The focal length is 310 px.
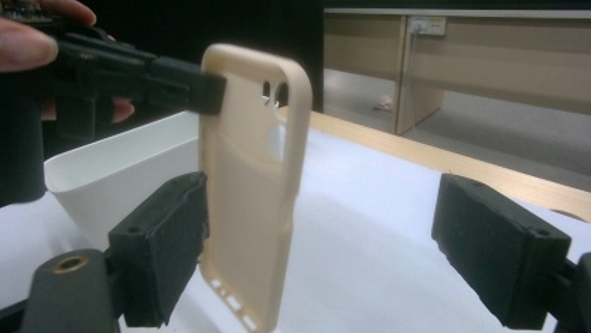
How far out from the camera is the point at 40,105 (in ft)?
0.584

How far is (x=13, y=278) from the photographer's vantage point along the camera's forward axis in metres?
0.315

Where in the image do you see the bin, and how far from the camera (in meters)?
(115, 174), 0.301 meters

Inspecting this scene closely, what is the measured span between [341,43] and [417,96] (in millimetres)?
584

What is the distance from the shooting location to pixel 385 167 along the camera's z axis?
0.438 m

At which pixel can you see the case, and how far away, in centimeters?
(249, 195), 17.7 centimeters

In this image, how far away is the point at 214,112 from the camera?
0.594 feet

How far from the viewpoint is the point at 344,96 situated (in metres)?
2.619

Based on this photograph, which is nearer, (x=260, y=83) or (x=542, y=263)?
(x=542, y=263)

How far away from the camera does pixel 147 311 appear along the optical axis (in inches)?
2.63

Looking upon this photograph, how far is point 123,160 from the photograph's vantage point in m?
0.385

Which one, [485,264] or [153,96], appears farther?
[153,96]

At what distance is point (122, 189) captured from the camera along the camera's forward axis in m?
0.311

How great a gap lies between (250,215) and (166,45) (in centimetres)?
92.2

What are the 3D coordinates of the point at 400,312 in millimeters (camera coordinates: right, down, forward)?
(87, 121, 254)

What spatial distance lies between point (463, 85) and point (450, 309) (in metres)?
1.578

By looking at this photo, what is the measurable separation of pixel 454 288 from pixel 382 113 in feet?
6.915

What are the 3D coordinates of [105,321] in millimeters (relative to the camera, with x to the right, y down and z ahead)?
(-29, 24, 47)

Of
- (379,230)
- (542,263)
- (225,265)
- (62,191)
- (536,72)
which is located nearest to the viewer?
(542,263)
